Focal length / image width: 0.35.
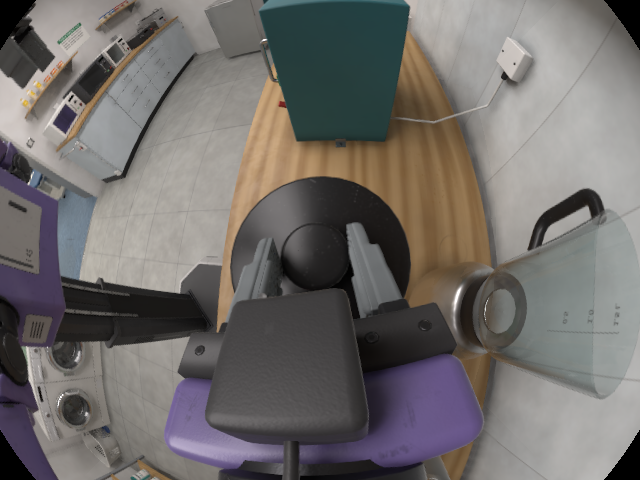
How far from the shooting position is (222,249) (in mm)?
1376

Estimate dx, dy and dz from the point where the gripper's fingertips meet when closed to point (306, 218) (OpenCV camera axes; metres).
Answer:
(-0.006, -0.022, 0.020)

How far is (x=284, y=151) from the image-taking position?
0.514 m

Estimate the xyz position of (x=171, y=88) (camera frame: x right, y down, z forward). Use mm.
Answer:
(-2049, -2091, 2109)

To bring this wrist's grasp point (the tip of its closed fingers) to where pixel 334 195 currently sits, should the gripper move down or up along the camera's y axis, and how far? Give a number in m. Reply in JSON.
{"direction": "up", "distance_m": 0.042}

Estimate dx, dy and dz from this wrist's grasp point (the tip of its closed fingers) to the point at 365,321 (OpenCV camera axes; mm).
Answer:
(20, 22, -89)

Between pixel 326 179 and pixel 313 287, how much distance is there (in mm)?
93

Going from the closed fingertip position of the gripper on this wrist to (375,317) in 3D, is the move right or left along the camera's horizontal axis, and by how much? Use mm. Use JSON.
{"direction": "right", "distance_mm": 23}

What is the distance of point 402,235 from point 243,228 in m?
0.131

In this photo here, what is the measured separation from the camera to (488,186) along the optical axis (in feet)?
1.385

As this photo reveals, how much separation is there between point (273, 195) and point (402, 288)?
0.427ft

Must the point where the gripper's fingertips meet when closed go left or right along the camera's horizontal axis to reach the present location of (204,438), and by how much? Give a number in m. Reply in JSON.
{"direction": "left", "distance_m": 0.027}

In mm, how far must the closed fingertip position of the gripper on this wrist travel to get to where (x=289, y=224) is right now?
33

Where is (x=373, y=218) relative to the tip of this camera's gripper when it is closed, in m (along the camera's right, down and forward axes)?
(0.047, -0.022, 0.015)

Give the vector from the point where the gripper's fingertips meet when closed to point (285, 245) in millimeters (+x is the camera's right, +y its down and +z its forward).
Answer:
(-20, -1, 2)

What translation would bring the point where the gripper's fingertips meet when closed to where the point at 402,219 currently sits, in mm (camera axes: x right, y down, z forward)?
(175, -48, 283)

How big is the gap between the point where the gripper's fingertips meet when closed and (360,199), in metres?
0.058

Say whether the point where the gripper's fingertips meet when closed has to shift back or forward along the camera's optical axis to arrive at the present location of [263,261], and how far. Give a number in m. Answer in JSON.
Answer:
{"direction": "back", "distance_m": 0.030}

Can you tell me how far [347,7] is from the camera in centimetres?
19.1

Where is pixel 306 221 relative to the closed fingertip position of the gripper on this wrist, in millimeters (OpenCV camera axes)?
(-6, -20, 19)
